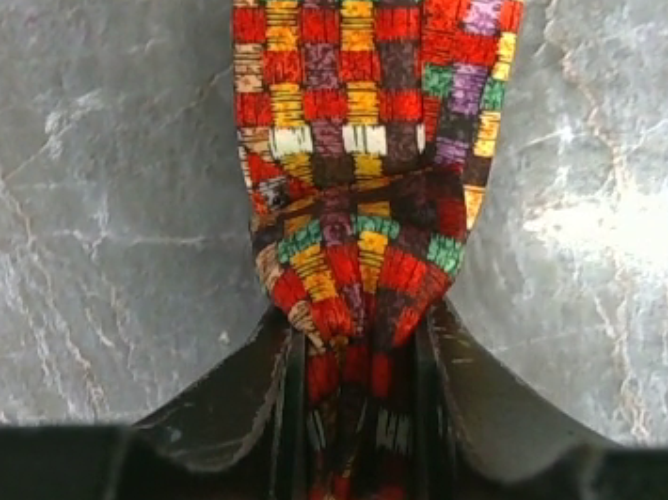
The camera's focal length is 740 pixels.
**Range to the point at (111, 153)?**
Somewhere near 15.3 centimetres.

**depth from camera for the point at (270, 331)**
I'd say 11.4 centimetres.

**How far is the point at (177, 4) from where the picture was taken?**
14.1 centimetres from the camera.

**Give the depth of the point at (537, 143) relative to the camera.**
Looks like 14.1 centimetres.

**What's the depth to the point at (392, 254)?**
It's about 11.5 centimetres away.

